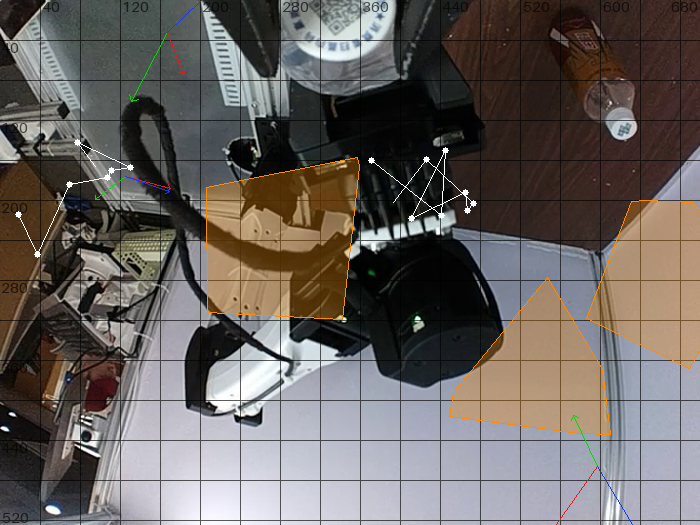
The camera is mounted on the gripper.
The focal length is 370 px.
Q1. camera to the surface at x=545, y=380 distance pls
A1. 66.0 centimetres

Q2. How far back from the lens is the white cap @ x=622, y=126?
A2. 26.8 centimetres

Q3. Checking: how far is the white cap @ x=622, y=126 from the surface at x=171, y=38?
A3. 58.9 centimetres

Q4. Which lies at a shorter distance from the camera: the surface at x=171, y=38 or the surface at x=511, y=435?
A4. the surface at x=171, y=38

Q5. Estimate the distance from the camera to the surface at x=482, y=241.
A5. 81.5 centimetres

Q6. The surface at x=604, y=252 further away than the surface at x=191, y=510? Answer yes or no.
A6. yes

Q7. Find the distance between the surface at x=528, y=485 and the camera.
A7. 55.5 centimetres

